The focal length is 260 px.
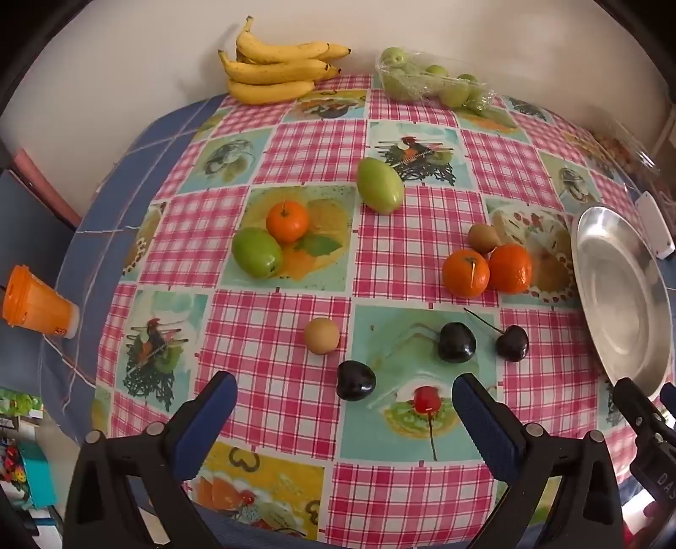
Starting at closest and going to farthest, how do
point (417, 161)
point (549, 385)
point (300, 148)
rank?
point (549, 385) < point (417, 161) < point (300, 148)

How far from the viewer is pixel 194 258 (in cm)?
23.1

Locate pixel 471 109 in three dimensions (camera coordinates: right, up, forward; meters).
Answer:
(0.195, 0.286, 0.280)

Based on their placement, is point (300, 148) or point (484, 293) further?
point (300, 148)

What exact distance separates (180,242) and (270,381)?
0.187 m

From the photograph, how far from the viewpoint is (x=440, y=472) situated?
14.5 cm

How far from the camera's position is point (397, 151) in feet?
0.846

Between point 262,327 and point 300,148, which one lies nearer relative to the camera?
point 262,327

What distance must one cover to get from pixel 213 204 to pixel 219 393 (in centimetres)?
24.3

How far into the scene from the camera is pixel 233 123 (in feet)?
1.059

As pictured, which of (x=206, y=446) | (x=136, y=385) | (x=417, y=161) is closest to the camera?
(x=206, y=446)

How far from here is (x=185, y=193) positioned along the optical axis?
27.1 centimetres

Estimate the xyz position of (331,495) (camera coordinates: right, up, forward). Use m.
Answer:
(-0.008, -0.141, 0.145)

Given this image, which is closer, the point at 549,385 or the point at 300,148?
the point at 549,385

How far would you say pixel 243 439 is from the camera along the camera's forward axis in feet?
0.546

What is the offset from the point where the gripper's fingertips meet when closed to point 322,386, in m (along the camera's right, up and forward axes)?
(-0.014, -0.029, 0.047)

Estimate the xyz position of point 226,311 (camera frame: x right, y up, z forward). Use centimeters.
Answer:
(-10.0, -1.2, 20.7)

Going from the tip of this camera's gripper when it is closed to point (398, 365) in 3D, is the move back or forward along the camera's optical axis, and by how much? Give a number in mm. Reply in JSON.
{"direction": "forward", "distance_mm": 48}

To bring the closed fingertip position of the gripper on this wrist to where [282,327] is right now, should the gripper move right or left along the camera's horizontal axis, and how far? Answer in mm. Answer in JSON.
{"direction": "left", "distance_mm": 47}

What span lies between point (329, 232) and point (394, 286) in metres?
0.076

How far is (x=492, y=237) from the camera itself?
18.6 cm

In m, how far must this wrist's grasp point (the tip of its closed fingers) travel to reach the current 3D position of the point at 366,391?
0.042

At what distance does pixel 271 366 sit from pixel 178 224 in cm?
20.7

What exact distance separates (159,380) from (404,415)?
214mm

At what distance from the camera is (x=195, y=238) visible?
0.791ft

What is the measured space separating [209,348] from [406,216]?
209mm

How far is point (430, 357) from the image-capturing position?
178 mm
